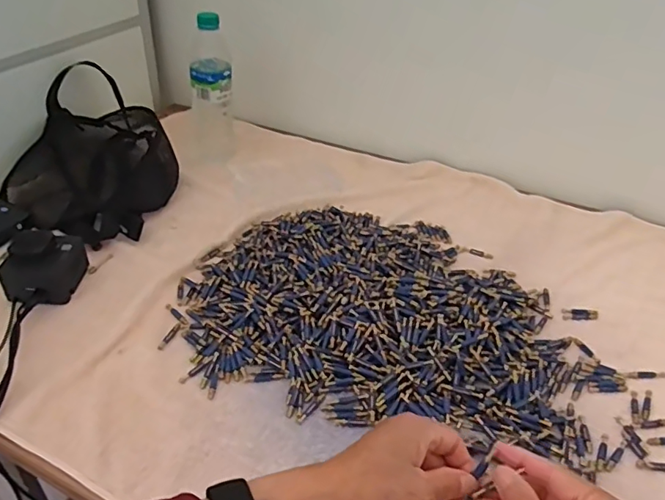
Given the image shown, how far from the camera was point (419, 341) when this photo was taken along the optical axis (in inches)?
22.10

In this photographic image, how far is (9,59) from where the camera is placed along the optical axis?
2.384ft

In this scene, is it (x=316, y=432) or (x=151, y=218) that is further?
(x=151, y=218)

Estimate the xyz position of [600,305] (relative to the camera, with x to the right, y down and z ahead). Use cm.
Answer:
(31.8, 6.7, 64.2)

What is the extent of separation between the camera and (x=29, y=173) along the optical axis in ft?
2.555

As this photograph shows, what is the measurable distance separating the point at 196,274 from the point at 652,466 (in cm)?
50.9

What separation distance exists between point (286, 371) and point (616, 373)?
340 millimetres

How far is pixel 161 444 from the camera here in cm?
45.9

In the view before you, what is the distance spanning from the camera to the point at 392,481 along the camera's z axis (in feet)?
1.073

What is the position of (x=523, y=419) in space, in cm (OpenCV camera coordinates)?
(17.8, 15.9, 49.8)

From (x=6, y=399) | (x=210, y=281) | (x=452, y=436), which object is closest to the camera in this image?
(x=452, y=436)

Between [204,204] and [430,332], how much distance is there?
381mm

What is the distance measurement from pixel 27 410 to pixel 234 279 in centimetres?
25.0

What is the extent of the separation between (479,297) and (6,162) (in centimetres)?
67.5

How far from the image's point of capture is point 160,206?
0.752 m

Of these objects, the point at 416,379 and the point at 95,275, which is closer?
the point at 416,379

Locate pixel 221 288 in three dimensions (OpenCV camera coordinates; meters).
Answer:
(-0.130, 0.046, 0.616)

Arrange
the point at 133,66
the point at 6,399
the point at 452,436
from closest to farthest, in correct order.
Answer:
the point at 452,436 → the point at 6,399 → the point at 133,66

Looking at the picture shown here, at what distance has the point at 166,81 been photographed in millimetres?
1050

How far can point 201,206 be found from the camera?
75.8cm

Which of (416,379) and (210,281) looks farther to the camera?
(210,281)

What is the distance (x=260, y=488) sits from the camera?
0.311m

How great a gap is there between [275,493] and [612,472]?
32.4cm
